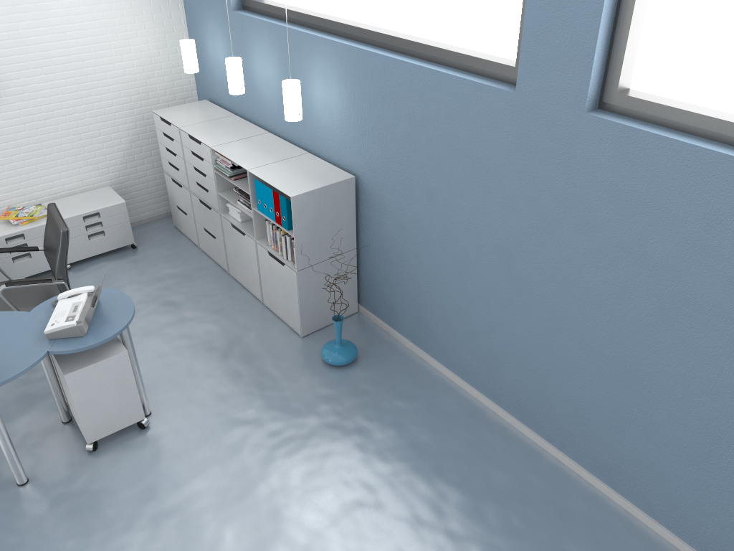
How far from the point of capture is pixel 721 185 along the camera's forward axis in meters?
2.46

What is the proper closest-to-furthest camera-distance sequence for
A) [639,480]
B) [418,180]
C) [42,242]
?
[639,480] < [418,180] < [42,242]

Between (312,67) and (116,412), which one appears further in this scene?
(312,67)

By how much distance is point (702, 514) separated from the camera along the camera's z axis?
3.06 meters

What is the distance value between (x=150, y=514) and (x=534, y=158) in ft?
9.00

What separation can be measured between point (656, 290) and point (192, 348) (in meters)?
3.16

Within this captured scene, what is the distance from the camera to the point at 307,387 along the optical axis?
4.26 meters

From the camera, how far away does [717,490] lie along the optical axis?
2940mm

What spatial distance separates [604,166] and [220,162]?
3.02 m

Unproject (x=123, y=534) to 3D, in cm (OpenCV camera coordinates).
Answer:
(-127, 135, 332)

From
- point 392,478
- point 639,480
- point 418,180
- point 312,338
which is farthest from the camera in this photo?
point 312,338

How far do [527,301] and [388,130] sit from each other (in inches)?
54.0

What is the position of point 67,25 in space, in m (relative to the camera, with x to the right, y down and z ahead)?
(-2.44, -2.03, 5.18)

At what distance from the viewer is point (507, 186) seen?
334 centimetres

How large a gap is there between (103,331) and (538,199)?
8.07ft

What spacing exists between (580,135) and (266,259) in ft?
8.50

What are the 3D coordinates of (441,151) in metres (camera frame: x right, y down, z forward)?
(0.43, -0.71, 3.66)

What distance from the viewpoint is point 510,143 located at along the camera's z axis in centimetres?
322

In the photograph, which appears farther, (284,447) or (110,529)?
(284,447)

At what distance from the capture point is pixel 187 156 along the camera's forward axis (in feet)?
17.5

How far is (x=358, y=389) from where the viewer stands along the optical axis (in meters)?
4.24

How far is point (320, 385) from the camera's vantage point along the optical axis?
428cm

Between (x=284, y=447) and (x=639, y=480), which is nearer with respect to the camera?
(x=639, y=480)
